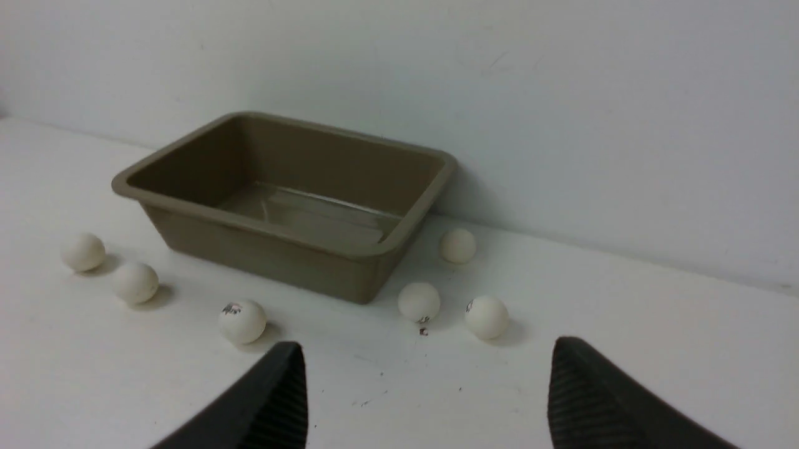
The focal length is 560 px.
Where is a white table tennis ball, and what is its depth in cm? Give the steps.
Location: (487, 312)
Edge pixels: (465, 318), (509, 318)
Size in the image = 509 - 465 = 44 px
Actual size ≈ 3.9 cm
Depth = focal length · actual size / size in the image = 560 · 3.9 / 44 = 49.6 cm
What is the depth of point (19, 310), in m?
0.530
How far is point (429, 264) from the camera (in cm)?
61.7
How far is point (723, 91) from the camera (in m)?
0.527
